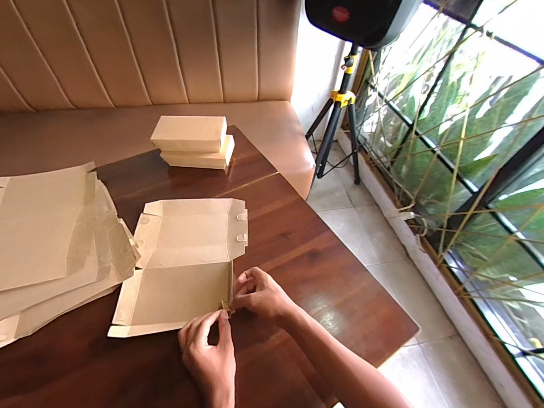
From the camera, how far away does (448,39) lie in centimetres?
141.3

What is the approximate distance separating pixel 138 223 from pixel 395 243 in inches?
52.94

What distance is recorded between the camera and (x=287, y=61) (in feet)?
4.55

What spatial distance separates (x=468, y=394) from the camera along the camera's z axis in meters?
1.05

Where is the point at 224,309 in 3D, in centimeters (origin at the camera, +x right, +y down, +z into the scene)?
(-8.6, 19.2, 46.1)

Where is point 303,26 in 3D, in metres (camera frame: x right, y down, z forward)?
(0.189, -1.072, 1.538)

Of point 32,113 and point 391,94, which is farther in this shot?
point 391,94

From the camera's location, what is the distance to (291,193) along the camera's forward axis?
69.3cm

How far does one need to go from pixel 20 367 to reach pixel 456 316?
5.018ft

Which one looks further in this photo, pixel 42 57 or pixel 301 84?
pixel 301 84

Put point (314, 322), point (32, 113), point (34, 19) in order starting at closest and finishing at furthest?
point (314, 322)
point (34, 19)
point (32, 113)

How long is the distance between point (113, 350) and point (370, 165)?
5.373 ft

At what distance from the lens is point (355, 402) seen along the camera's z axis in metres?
0.36

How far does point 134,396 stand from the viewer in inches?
16.26

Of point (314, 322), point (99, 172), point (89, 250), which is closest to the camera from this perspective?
point (314, 322)

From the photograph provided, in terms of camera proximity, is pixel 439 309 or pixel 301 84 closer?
pixel 439 309

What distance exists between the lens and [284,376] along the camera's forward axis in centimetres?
45.1

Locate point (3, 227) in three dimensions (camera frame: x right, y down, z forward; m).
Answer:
(-0.603, 0.052, 0.570)

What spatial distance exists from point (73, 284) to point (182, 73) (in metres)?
1.16

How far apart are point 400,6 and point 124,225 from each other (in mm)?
1044

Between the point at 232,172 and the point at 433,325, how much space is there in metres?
1.21

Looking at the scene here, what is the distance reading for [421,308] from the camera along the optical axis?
4.092 ft

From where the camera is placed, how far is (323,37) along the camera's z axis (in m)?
1.53
